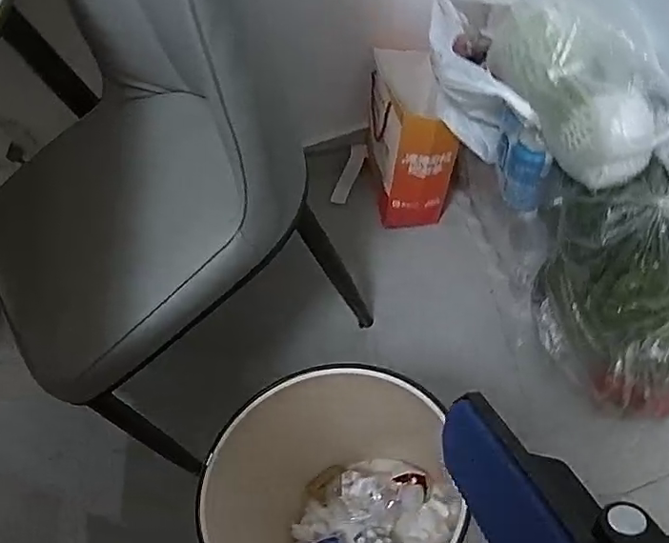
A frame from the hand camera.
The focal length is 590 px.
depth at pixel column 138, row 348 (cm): 61.0
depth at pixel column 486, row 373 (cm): 94.0
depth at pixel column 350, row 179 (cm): 119.2
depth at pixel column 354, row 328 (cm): 104.0
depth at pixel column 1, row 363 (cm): 119.8
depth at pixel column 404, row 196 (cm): 105.0
